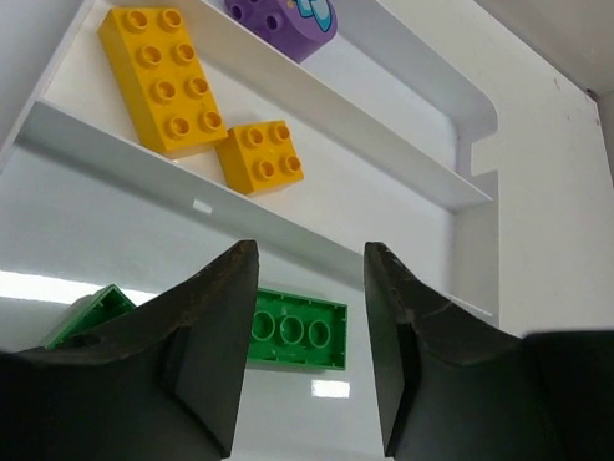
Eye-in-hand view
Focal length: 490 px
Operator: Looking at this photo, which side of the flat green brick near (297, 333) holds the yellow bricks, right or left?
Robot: left
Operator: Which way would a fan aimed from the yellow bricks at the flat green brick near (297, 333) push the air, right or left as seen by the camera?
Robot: right
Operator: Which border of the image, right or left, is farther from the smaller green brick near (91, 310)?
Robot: right
